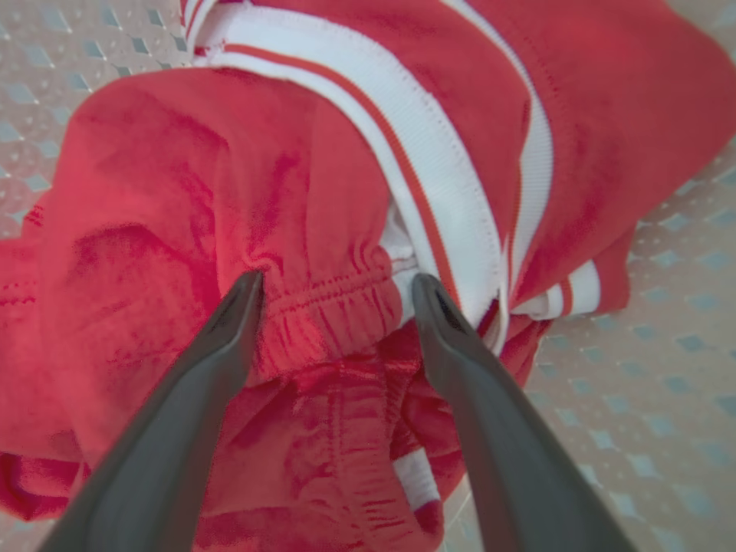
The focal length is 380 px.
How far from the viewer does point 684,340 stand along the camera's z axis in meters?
0.134

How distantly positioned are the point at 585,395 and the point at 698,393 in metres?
0.038

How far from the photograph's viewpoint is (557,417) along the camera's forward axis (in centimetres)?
16.0

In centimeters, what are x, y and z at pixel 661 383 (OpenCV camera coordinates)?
(9.9, 3.6, 13.5)

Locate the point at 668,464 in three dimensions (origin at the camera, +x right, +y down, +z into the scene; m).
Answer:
(0.094, 0.059, 0.125)

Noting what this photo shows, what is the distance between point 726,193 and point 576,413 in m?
0.094

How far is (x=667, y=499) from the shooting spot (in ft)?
0.399

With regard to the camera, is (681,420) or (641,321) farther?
(641,321)

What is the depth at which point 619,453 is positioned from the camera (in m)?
0.139

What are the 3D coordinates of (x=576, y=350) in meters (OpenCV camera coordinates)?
(0.087, 0.031, 0.167)

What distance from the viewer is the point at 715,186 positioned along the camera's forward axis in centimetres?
13.7

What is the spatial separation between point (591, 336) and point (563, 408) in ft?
0.103

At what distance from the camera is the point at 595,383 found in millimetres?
155

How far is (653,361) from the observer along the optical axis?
0.140 m

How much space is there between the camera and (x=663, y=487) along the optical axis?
0.406 ft

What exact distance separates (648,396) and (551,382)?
3.7cm

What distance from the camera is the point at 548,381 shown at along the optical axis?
0.171 meters
